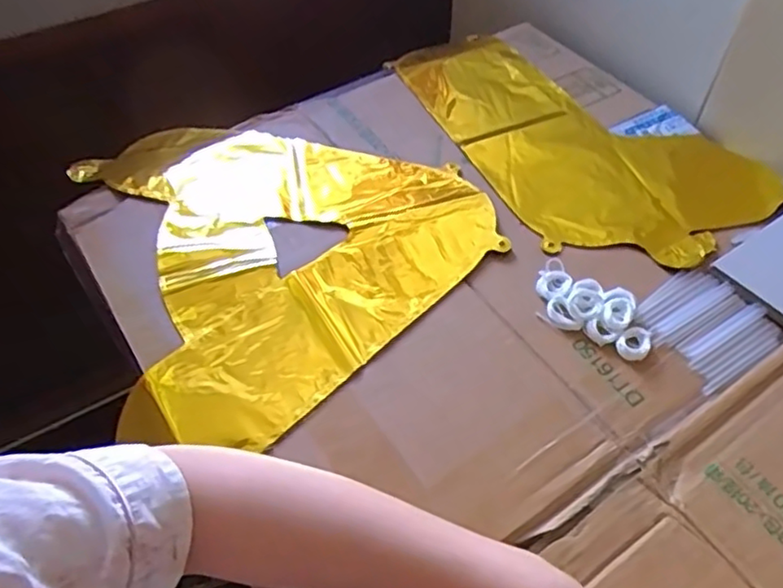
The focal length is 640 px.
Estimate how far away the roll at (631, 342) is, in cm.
47.5
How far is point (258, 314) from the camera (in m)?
0.55
